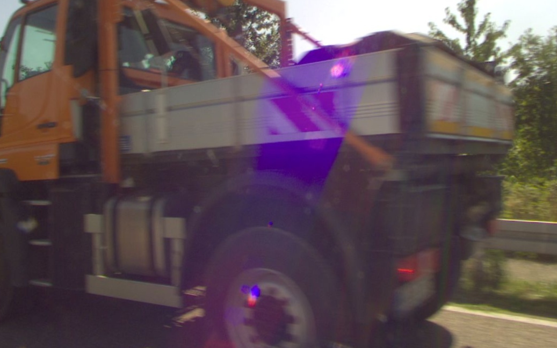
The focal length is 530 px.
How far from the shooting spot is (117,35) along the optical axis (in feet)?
12.0

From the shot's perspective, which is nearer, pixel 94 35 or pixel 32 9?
pixel 94 35

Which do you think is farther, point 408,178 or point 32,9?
point 32,9

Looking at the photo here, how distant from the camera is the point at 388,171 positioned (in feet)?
8.27

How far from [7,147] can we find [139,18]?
68.0 inches

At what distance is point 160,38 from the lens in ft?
13.8

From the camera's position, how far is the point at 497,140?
3514 millimetres

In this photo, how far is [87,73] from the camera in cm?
409

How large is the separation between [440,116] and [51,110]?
3234mm

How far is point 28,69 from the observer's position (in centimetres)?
454

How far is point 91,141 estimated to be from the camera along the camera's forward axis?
13.2 feet

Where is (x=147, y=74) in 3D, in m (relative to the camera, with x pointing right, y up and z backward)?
(-1.17, 0.85, -4.69)

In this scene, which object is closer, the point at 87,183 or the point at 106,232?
the point at 106,232

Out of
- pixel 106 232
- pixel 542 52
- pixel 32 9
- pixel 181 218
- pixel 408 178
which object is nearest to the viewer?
pixel 408 178

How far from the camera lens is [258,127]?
9.92 feet

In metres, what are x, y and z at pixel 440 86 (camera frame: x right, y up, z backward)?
(0.69, 0.36, -2.23)

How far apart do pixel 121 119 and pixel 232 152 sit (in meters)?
1.00

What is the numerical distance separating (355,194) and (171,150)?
127 cm

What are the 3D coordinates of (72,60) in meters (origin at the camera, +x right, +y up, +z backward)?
(-1.60, 0.85, -4.09)

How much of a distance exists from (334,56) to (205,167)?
7.33 ft

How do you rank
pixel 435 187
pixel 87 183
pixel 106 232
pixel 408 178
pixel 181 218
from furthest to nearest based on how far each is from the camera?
pixel 87 183
pixel 106 232
pixel 181 218
pixel 435 187
pixel 408 178

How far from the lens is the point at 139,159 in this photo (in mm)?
3690

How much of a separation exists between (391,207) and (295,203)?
0.59 m
